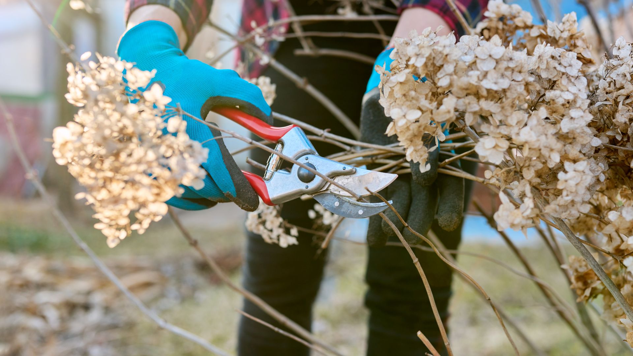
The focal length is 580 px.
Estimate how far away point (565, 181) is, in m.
0.41
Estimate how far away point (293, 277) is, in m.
0.85
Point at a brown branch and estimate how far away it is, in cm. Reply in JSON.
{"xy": [447, 263], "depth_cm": 47.2}
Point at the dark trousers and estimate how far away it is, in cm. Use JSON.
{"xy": [299, 261], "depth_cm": 84.2}
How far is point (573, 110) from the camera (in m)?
0.41
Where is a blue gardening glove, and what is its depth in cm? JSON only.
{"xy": [407, 187], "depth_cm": 55.5}
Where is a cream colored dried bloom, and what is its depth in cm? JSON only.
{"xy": [125, 147], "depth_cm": 40.5}
